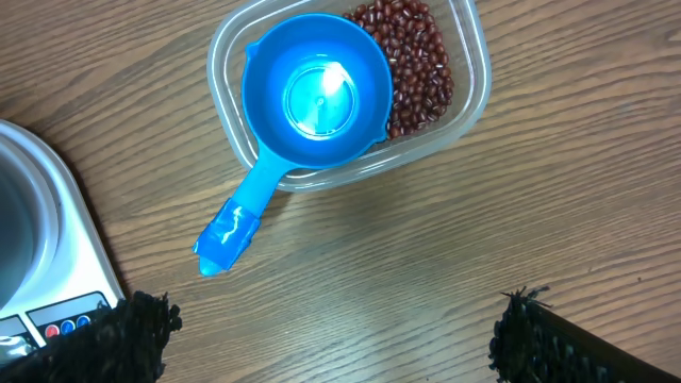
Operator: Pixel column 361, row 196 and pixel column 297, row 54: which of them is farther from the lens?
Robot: pixel column 361, row 196
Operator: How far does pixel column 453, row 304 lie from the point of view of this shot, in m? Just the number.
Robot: 0.297
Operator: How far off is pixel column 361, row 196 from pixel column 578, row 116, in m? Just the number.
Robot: 0.183
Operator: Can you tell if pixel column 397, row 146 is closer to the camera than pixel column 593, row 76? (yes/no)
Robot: Yes.
